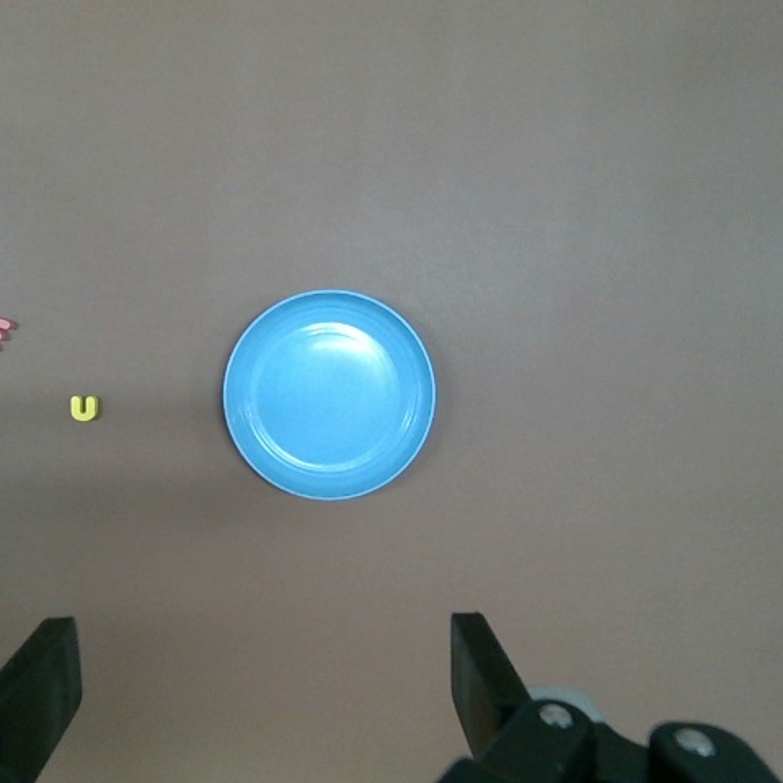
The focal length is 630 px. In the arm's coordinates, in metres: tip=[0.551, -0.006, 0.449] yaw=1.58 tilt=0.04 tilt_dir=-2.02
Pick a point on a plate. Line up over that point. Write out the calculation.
Plate: at (328, 395)
Spot straight below the gripper: (308, 410)
Gap right in the picture ≈ 0.019 m
Gap up in the picture ≈ 0.014 m
Picture right, in the arm's axes = (cos(yaw), sin(yaw)) = (cos(1.58), sin(1.58)) = (-0.009, 1.000)
Picture up, in the arm's axes = (-sin(yaw), cos(yaw)) = (-1.000, -0.009)
Move = gap right × picture right + gap up × picture up = 0.019 × (-0.009, 1.000) + 0.014 × (-1.000, -0.009) = (-0.014, 0.019) m
Goal = tip + move = (0.551, -0.006) + (-0.014, 0.019) = (0.537, 0.013) m
Length of the move = √((-0.014)² + 0.019²) = 0.024 m
Lined up before moving (within 0.02 m)? 0.024 ≥ 0.02, so no
